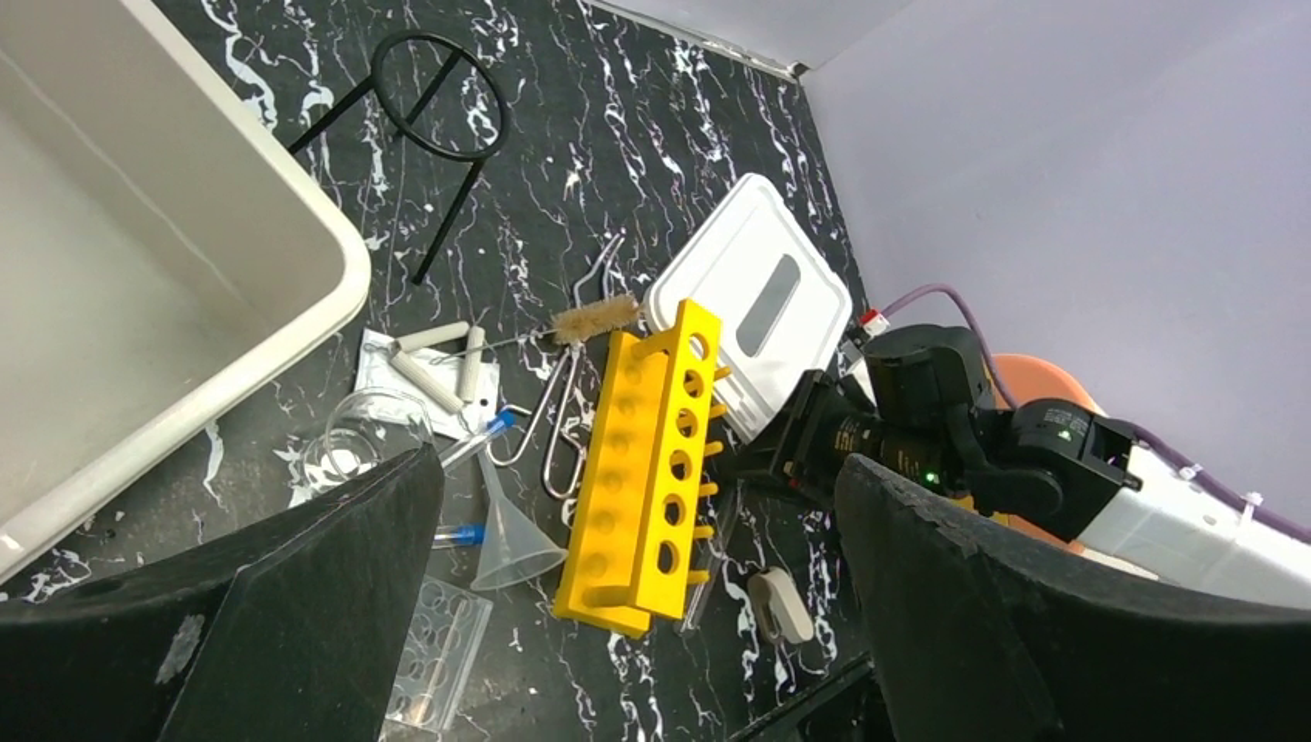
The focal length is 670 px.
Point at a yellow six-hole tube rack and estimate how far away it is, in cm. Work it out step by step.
Position in the image: (657, 390)
Opposite edges: (622, 632), (692, 301)
Size in the image = √((692 - 622)² + (632 - 301)²) = 338 px
Real size ≈ 24.7 cm
Depth = focal length × real size / size in the image = 670 × 24.7 / 338 = 49.0 cm
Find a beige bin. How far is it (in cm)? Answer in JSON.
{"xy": [184, 255], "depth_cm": 35.5}
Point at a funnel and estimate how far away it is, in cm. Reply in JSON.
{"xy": [521, 555], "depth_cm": 41.6}
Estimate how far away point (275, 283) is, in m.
0.328
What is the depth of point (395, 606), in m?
0.122
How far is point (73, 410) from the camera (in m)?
0.323
